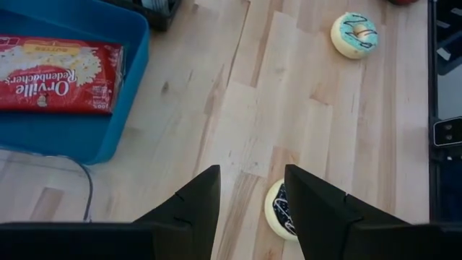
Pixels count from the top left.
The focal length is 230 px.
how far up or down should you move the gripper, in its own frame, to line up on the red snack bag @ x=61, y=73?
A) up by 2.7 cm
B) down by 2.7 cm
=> A
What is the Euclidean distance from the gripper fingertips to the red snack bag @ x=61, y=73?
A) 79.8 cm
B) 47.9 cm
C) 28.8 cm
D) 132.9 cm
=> C
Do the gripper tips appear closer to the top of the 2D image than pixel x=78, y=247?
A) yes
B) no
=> A
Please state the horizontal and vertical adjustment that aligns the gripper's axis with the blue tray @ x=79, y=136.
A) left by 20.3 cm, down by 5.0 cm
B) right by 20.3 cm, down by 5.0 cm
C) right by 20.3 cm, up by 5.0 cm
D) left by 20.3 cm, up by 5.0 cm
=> A
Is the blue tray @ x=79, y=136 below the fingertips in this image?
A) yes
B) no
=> B
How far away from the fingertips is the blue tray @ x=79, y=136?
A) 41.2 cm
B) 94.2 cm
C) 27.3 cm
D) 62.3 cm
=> C
